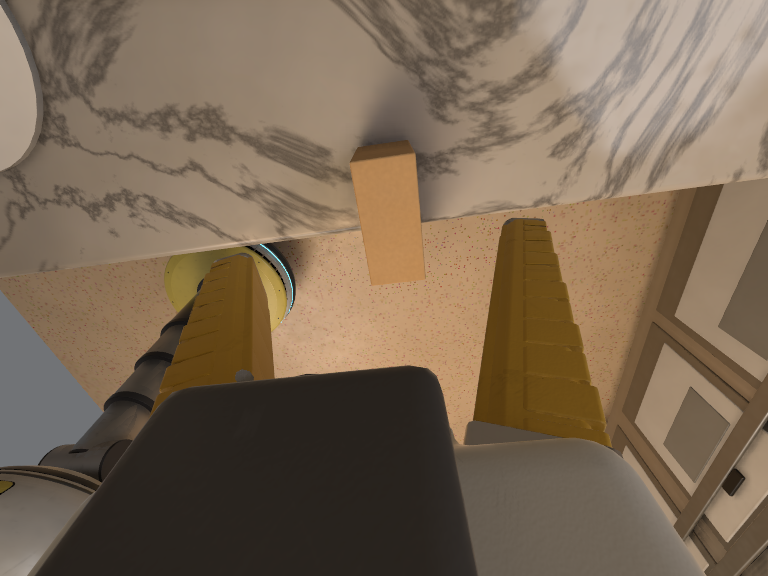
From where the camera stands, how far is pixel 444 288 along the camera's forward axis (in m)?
1.52

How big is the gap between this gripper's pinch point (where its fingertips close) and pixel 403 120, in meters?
0.26

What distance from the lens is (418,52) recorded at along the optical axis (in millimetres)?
335

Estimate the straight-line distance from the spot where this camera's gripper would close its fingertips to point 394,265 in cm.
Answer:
17.8

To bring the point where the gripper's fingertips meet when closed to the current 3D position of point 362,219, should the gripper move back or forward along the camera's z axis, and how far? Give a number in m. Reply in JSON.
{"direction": "forward", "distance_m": 0.152}

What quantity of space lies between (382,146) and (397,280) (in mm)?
145

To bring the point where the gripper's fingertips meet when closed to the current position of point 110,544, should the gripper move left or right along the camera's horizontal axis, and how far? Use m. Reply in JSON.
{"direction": "left", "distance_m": 0.016}

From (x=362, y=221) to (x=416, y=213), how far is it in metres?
0.05

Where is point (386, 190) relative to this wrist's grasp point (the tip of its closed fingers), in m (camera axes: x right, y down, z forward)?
(0.006, -0.077, 0.138)

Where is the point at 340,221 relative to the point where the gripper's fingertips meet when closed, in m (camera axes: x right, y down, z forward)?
(-0.053, -0.072, 0.257)

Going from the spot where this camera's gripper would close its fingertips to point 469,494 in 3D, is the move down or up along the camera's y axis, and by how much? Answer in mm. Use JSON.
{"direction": "down", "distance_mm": 41}

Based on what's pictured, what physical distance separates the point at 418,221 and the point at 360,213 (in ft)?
0.19

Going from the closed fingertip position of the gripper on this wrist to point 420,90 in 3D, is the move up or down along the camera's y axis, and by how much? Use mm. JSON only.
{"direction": "up", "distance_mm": 198}

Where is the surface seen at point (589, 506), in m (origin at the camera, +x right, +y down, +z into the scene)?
(0.025, 0.026, 0.040)

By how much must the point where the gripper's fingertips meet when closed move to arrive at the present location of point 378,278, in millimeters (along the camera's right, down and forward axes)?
(-3, 4, 185)

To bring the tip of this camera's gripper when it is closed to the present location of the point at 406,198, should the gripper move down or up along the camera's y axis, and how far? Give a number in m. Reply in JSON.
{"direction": "up", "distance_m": 0.071}

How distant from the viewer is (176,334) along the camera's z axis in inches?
36.39

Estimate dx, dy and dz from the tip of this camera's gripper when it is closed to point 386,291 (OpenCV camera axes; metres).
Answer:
(0.015, 0.030, 1.358)

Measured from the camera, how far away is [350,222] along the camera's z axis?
42.6 cm

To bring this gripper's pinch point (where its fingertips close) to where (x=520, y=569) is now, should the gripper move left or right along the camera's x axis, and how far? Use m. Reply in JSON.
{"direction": "right", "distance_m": 0.018}
